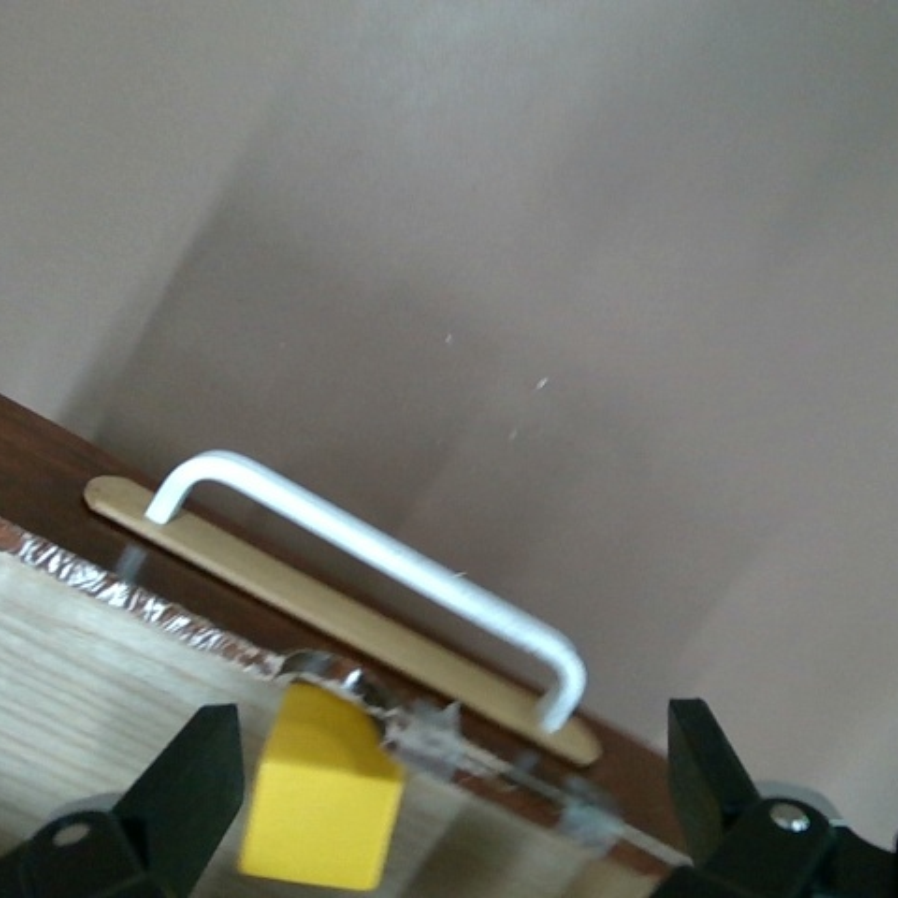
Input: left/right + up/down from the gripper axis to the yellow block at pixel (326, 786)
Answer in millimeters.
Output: left 48 mm and down 61 mm
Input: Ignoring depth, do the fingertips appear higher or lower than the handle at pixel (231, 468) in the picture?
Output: lower
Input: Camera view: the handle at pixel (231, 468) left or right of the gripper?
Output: left
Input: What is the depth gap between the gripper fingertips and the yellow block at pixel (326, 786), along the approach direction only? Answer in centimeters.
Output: 7.1 cm
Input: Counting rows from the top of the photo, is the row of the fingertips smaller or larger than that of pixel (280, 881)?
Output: smaller
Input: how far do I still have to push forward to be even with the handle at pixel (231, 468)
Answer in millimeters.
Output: 81 mm
